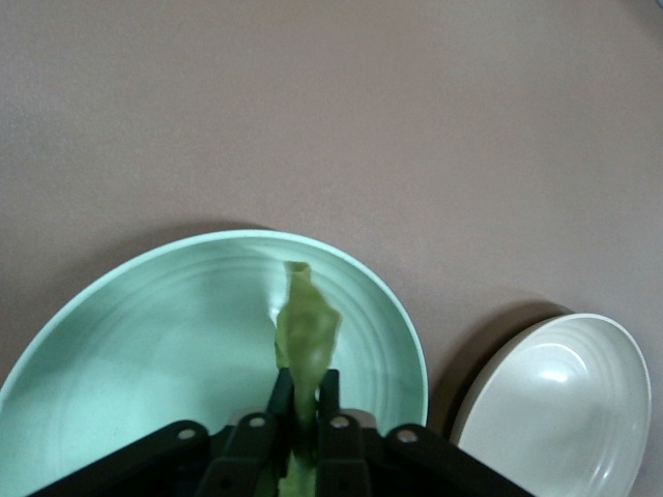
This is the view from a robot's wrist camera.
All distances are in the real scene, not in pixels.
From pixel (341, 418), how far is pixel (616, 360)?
26.1 cm.
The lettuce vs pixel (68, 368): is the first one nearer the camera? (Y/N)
Y.
